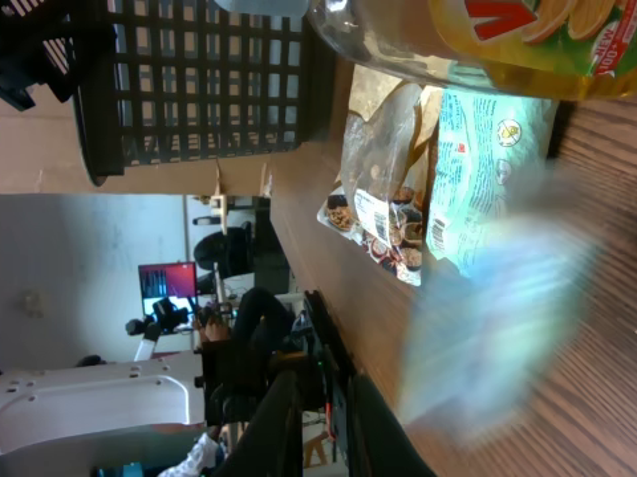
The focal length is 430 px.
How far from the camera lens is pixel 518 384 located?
0.238 meters

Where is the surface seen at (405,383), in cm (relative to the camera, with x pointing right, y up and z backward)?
(7.7, -12.8, -37.6)

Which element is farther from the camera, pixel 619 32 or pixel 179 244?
pixel 179 244

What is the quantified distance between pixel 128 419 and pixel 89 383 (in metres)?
0.053

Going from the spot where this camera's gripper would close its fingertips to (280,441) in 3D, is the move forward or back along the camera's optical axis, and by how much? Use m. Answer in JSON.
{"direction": "back", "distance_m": 0.030}

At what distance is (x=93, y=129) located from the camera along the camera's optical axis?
457 mm

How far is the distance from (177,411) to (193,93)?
34.3cm

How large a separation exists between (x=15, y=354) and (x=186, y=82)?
497.3 centimetres

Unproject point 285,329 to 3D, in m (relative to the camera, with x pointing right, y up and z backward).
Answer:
(-0.046, -0.132, -0.628)

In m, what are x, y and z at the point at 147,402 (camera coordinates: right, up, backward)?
(-0.172, -0.166, -0.443)

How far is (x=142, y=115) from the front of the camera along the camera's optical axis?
1.557 feet

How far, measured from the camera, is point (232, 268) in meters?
4.748

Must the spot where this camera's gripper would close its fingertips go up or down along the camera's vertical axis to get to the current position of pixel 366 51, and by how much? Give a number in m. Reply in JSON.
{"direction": "up", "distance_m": 0.088}

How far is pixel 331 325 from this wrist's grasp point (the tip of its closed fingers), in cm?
48.8

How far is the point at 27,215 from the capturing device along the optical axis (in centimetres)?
435.3

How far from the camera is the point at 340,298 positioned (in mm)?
540

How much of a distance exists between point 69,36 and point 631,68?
1.397ft

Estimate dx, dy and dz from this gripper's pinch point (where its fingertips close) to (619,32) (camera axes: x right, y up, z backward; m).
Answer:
(0.089, 0.098, -0.033)

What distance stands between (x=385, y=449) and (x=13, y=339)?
17.380 ft

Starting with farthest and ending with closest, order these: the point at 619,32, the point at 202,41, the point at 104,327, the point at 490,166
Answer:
1. the point at 104,327
2. the point at 202,41
3. the point at 490,166
4. the point at 619,32

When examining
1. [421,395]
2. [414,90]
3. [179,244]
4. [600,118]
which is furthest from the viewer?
[179,244]

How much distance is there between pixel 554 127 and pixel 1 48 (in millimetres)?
353

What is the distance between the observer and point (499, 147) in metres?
0.204

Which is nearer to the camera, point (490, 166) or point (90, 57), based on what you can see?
point (490, 166)

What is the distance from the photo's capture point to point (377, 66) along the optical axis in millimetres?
129

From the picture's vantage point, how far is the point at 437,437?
1.073 ft

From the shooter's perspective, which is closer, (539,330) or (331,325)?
(539,330)
